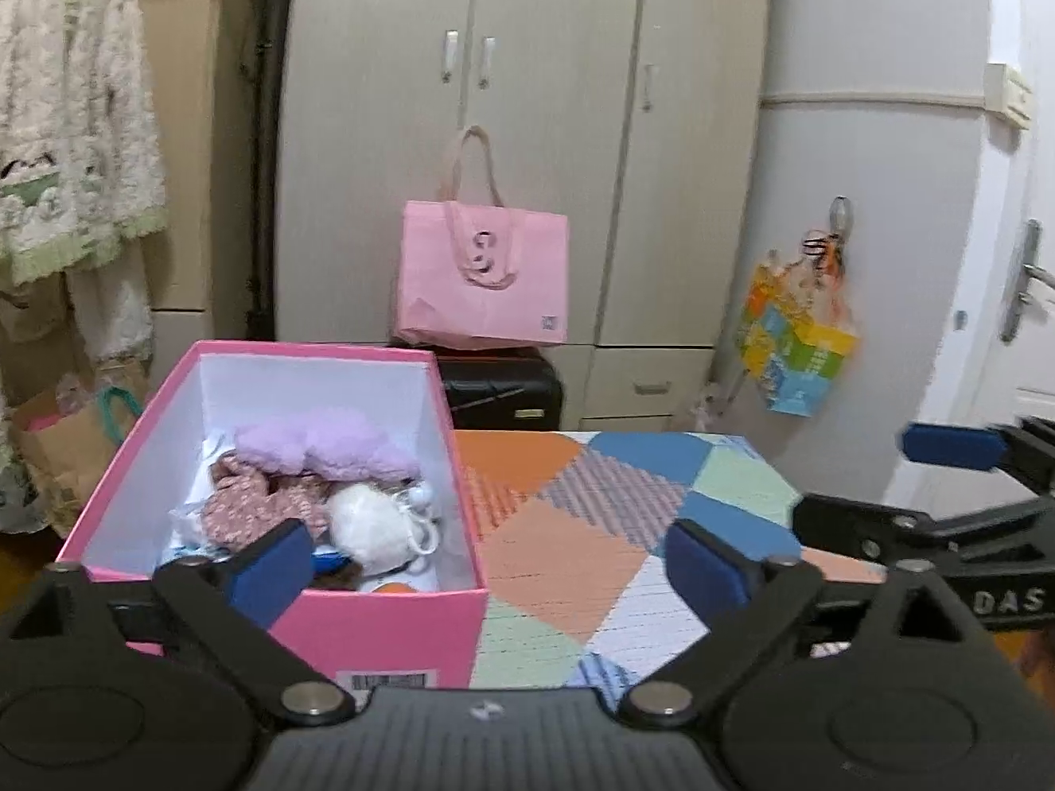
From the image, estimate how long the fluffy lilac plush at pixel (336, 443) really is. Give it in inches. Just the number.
4.0
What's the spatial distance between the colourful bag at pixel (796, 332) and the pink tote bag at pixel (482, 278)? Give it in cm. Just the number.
59.0
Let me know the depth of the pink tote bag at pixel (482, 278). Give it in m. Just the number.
1.083
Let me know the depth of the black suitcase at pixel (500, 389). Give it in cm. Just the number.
106.9
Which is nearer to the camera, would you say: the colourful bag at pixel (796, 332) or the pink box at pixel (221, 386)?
pink box
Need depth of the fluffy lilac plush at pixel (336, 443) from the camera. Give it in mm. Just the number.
366
